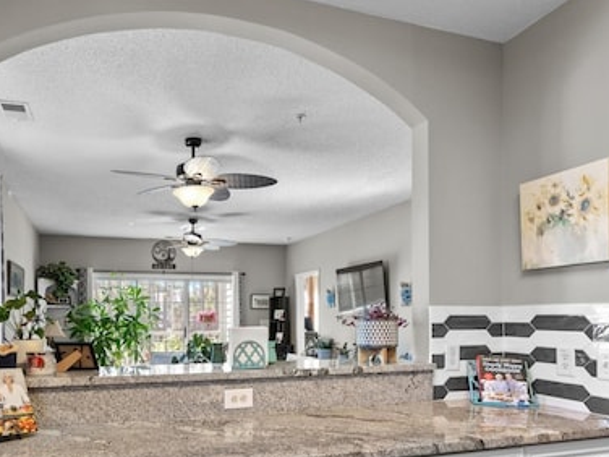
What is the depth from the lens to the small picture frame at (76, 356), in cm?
220.5
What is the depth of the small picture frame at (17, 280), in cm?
569.9
